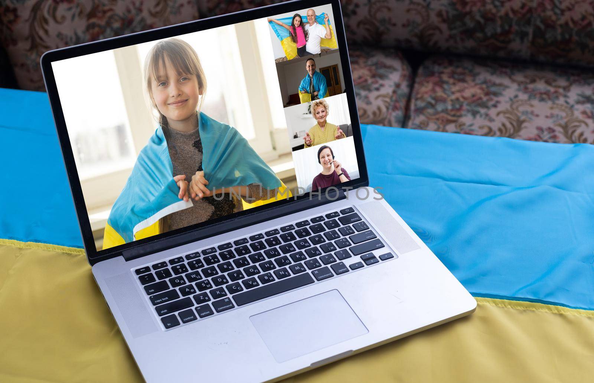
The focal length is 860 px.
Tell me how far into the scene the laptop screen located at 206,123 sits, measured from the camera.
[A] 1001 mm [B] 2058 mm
[A]
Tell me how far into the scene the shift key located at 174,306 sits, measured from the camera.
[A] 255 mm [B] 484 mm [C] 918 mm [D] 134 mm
[C]
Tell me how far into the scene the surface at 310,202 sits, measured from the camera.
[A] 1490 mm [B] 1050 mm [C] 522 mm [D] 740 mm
[B]
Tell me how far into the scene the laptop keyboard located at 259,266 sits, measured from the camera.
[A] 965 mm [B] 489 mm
[A]
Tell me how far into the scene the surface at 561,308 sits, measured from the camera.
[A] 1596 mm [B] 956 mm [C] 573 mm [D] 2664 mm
[B]
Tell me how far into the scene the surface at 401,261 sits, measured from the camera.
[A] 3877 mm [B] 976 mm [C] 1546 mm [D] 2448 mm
[B]
